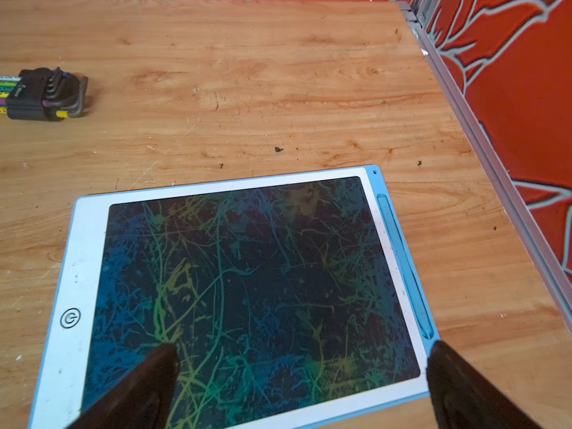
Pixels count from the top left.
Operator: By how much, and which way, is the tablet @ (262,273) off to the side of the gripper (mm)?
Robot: 36 millimetres to the left
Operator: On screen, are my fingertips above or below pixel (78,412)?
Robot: above
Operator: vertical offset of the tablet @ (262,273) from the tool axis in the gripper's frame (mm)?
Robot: 55 millimetres down
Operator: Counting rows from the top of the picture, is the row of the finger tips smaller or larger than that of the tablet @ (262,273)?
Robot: larger
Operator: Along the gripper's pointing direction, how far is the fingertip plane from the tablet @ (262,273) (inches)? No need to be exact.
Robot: 4 inches
